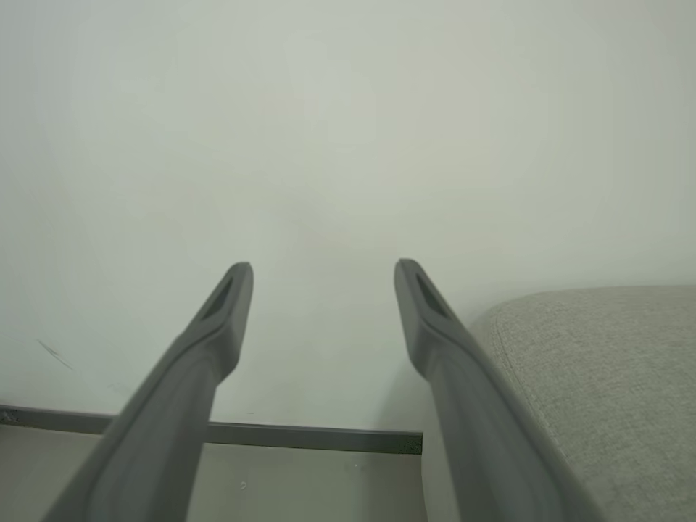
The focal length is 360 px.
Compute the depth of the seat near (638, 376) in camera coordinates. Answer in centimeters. approximately 22.4 cm
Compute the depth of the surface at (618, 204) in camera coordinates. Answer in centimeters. approximately 34.2 cm
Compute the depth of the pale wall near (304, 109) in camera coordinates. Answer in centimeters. approximately 30.3 cm
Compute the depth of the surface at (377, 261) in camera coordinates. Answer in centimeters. approximately 37.6 cm
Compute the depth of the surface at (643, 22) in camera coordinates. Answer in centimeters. approximately 27.2 cm
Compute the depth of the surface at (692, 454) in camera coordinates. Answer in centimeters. approximately 17.9 cm
